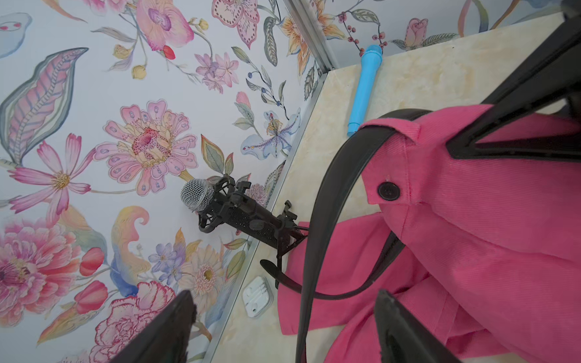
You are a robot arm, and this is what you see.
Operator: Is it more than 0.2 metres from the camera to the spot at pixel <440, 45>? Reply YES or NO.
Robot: YES
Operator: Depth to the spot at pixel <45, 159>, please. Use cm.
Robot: The depth is 28 centimetres.
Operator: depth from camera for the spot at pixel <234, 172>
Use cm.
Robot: 50 centimetres from the camera.
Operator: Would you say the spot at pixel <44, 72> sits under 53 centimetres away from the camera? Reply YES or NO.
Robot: YES
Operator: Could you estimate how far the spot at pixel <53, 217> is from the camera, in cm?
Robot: Close to 29 centimetres.
